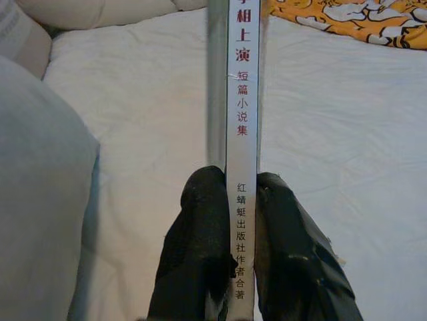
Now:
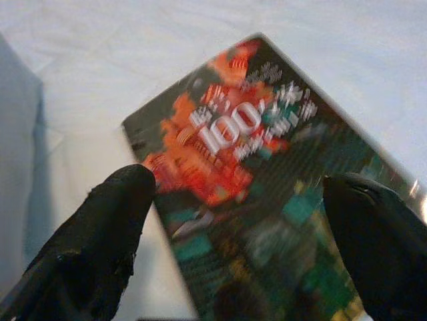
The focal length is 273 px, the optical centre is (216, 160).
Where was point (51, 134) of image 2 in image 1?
[102, 176]
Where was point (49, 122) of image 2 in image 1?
[101, 169]
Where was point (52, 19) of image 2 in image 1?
[110, 102]
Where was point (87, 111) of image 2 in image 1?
[126, 161]
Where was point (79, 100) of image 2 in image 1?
[122, 154]
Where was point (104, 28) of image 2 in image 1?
[144, 105]
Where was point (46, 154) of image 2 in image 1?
[98, 188]
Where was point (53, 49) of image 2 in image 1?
[109, 121]
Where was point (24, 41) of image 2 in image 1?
[91, 118]
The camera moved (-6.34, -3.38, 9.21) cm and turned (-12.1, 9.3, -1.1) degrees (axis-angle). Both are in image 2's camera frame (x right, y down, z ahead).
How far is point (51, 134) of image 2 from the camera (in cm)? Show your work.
Match in image 1: (102, 176)
Lens distortion: small
Without the rotation = (102, 176) rotated by (12.1, -9.3, 1.1) degrees = (44, 114)
Parallax in y = 114 - 134 = -20 px
Pixels from centre = 114 - 160 = -46 px
Depth = (focal length × move down - pixels from centre × move ahead) / parallax = (273 × (-3.38) - (-46) × 9.21) / (-20) = (-922.74 - (-423.66)) / (-20) = -499.08 / (-20) = 25.0 cm
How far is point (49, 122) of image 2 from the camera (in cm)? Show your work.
Match in image 1: (101, 169)
Lens distortion: small
Without the rotation = (101, 169) rotated by (12.1, -9.3, 1.1) degrees = (42, 106)
Parallax in y = 106 - 122 = -16 px
Pixels from centre = 106 - 160 = -54 px
Depth = (focal length × move down - pixels from centre × move ahead) / parallax = (273 × (-3.38) - (-54) × 9.21) / (-16) = (-922.74 - (-497.34)) / (-16) = -425.4 / (-16) = 26.6 cm
